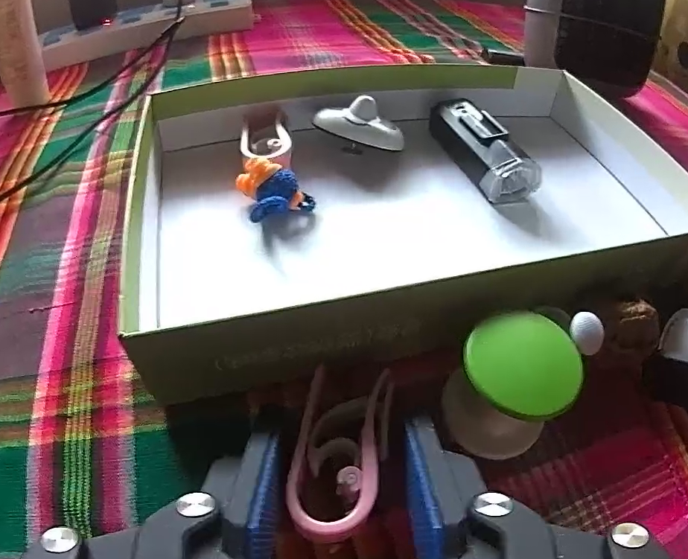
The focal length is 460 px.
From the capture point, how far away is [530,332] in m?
0.115

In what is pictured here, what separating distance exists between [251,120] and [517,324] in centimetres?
15.5

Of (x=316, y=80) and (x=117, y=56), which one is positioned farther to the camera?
(x=117, y=56)

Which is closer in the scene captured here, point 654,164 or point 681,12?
point 654,164

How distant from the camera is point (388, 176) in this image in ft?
0.675

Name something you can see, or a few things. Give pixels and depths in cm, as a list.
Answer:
- pink clip [338,465]: 11.6 cm

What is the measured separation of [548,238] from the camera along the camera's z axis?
7.24 inches

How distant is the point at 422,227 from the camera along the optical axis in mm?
184

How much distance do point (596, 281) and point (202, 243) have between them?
144 mm

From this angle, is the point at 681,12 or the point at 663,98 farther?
the point at 681,12

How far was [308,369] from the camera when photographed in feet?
0.436

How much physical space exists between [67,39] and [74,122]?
163 mm

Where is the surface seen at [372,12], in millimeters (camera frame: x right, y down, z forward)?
(30, -279, 420)

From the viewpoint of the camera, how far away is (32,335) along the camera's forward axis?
14.2cm

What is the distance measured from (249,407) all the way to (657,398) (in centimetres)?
13.7

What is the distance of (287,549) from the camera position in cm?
10.2

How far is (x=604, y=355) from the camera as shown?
0.420 feet

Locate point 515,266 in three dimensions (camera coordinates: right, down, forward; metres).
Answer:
(0.047, -0.004, 0.120)
